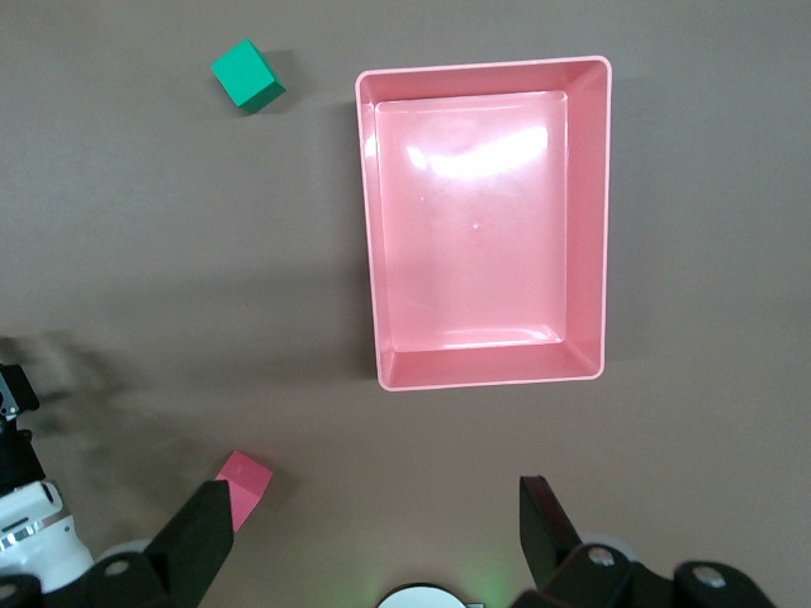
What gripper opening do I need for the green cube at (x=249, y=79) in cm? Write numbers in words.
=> Five centimetres.
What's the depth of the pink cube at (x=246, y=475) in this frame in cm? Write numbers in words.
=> Sixty-two centimetres.
